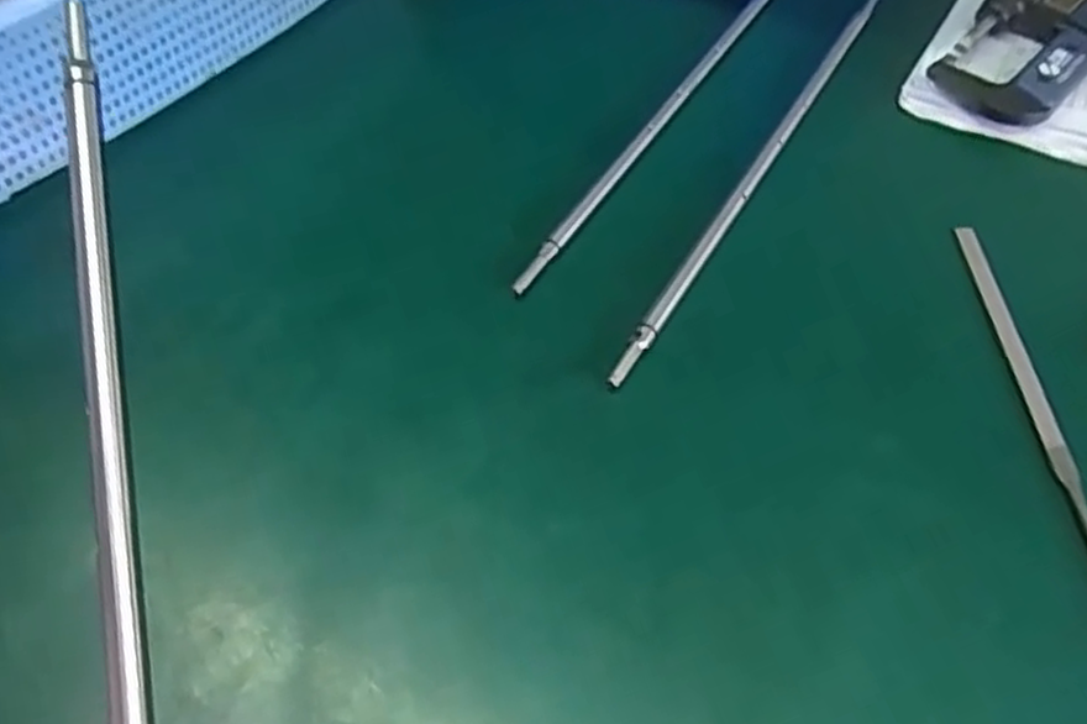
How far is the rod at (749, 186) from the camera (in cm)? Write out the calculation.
Edges: (876, 0), (610, 388)
True span ≈ 19.9 cm
Span in the image = √((876 − 610)² + (388 − 0)²) = 470 px
Focal length ≈ 900 px
Depth = focal length × true span / span in the image = 900 × 19.9 / 470 = 38.1 cm
